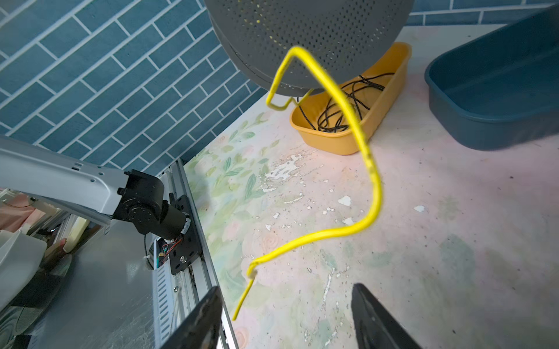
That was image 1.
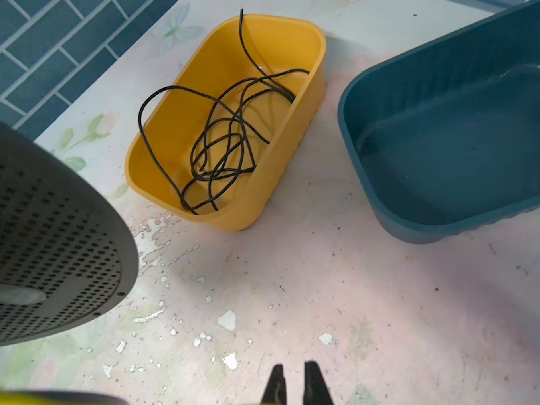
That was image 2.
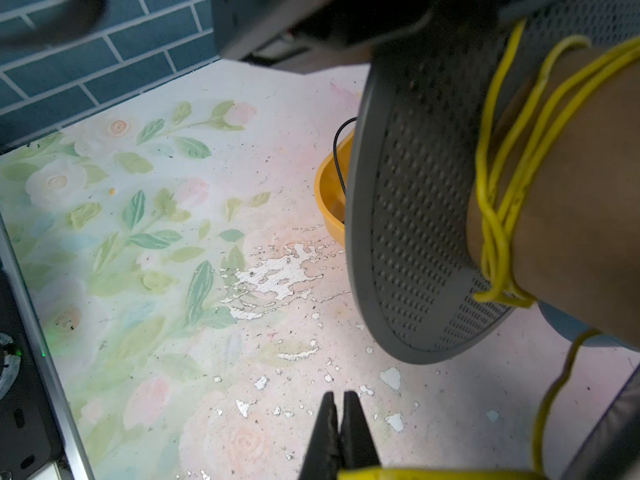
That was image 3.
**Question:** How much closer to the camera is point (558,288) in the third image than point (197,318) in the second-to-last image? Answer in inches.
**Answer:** 7.9 inches

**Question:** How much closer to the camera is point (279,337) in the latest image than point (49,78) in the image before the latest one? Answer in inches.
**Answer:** 10.4 inches

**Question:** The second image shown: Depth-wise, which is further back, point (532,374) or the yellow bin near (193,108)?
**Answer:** the yellow bin near (193,108)

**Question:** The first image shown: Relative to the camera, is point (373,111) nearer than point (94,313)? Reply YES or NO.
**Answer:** YES

